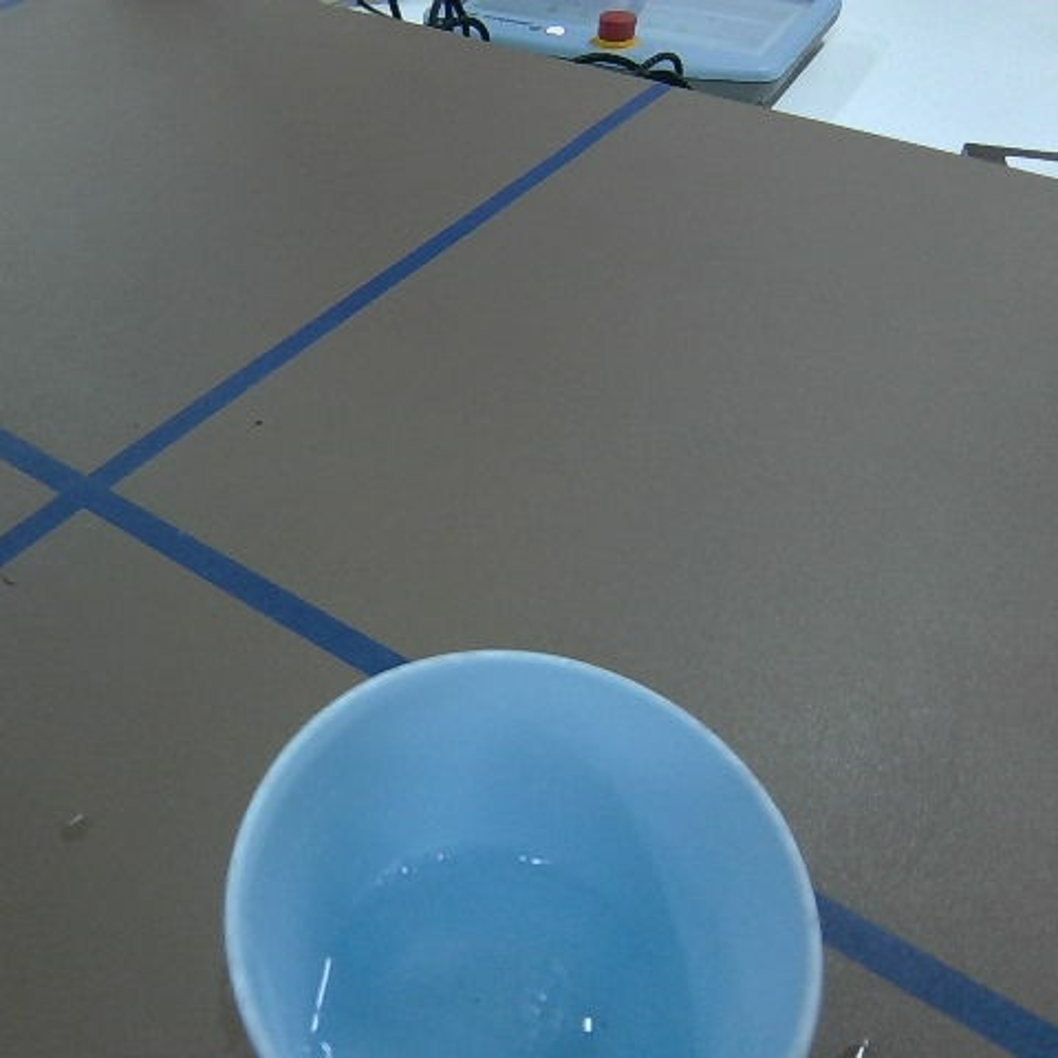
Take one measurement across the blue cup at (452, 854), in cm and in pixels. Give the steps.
Actual size ≈ 7.5 cm
Opposite edges: (234, 854), (799, 854)
Apparent size = 799 - 234 = 565 px
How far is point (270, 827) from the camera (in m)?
0.145
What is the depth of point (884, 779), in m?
0.237
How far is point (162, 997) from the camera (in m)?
0.203
